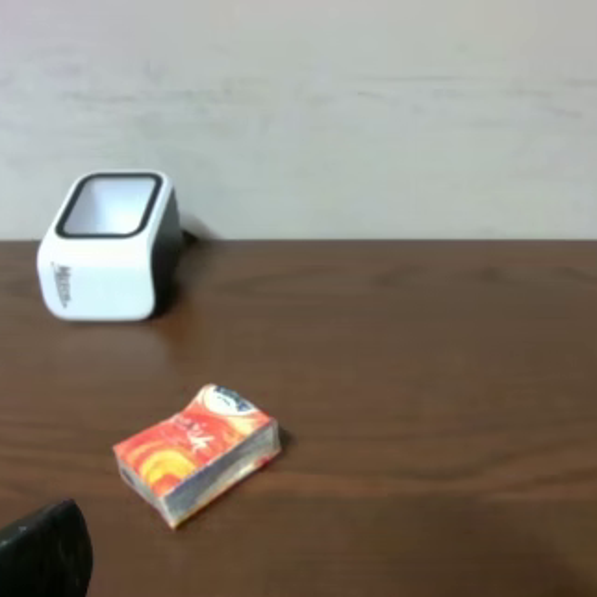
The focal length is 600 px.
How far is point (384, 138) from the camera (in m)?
0.550
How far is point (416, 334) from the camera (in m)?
0.449
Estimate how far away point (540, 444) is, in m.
0.347
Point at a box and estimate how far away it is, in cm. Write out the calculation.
Pixel: (195, 453)
Endpoints: (174, 415), (226, 488)
Apparent size = √((226 - 174)² + (488 - 415)²) = 90 px
Real size ≈ 4.7 cm
Depth = focal length · real size / apparent size = 600 · 4.7 / 90 = 31.3 cm
